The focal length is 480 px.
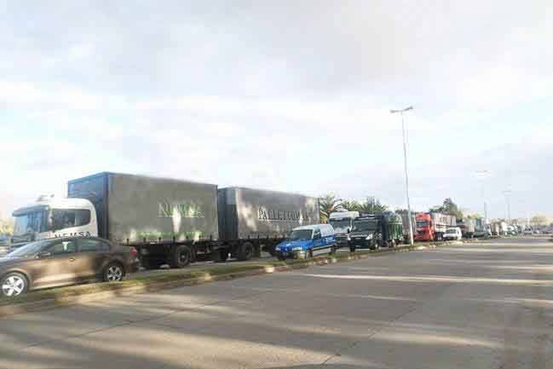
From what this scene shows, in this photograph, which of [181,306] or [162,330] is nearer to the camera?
[162,330]

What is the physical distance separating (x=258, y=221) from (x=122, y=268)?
12986 mm

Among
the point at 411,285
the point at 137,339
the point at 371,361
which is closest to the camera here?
the point at 371,361

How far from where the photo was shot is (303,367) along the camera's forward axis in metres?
5.25

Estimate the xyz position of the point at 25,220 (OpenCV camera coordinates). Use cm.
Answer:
(-884, 126, 1706)

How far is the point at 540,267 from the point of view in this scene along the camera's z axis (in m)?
16.8

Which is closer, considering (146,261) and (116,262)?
(116,262)

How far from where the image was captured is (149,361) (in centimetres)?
562

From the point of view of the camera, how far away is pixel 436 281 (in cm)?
1301

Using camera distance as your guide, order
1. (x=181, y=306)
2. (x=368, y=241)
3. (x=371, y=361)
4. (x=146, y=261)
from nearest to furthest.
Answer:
(x=371, y=361) < (x=181, y=306) < (x=146, y=261) < (x=368, y=241)

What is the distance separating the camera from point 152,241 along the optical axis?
19609 mm

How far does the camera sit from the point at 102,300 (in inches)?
413

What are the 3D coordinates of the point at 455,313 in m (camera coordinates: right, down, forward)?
(3.10, 2.23, 8.39)

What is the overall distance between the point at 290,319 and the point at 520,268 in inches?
463

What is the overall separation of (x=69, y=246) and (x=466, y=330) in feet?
32.3

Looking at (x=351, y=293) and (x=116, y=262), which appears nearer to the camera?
(x=351, y=293)

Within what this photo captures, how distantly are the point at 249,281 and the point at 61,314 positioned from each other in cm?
592

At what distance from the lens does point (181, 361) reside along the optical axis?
18.4 ft

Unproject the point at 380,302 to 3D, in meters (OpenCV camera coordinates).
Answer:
(2.08, 2.35, 9.68)

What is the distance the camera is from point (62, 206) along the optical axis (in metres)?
17.1

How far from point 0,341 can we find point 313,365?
15.0ft

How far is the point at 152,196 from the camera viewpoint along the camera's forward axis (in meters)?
20.0

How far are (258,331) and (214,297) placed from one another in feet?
12.2
